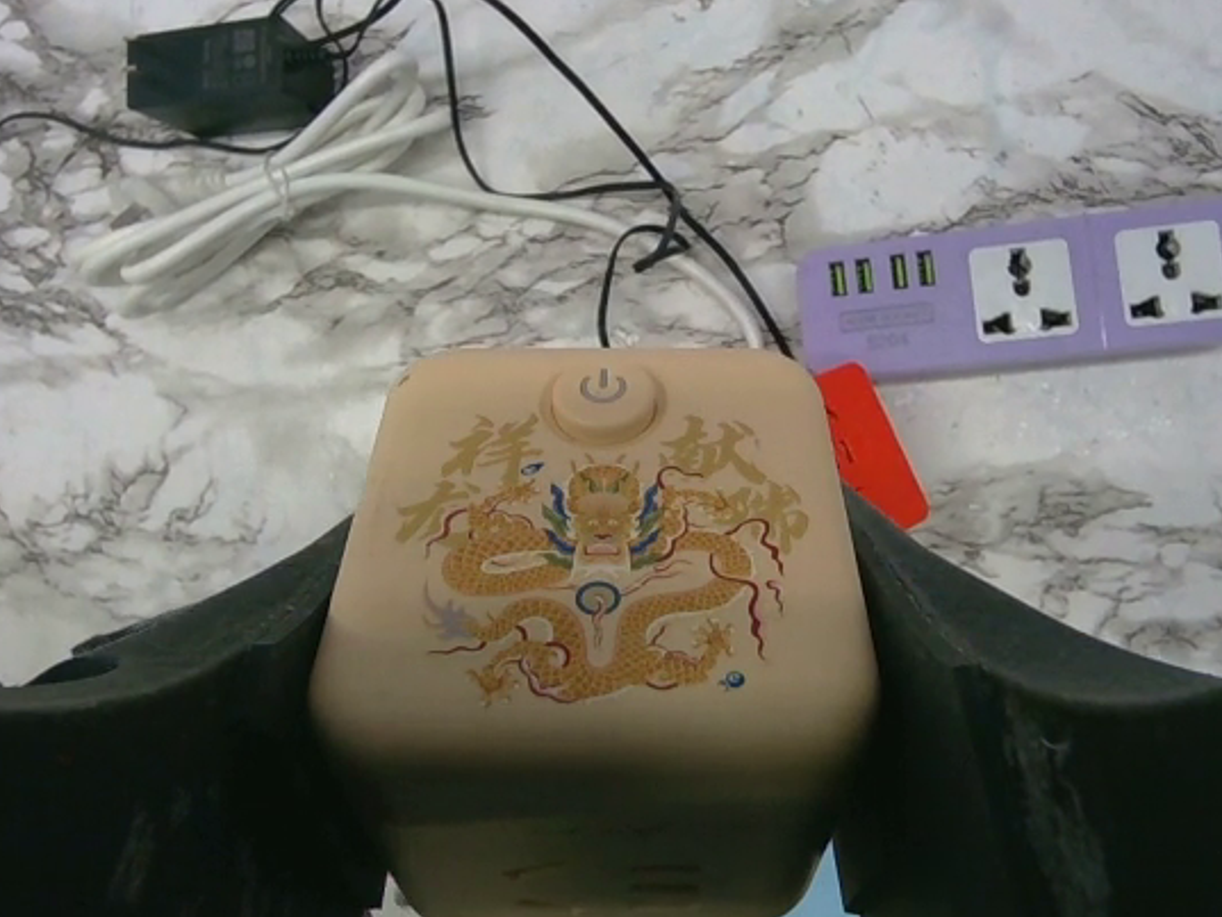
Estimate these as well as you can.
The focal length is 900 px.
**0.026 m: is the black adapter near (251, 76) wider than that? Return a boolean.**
true

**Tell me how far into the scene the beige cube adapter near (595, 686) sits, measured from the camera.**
0.085 m

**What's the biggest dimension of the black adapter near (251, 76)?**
0.085 m

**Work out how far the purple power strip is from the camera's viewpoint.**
0.316 m

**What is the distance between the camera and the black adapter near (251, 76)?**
0.361 m

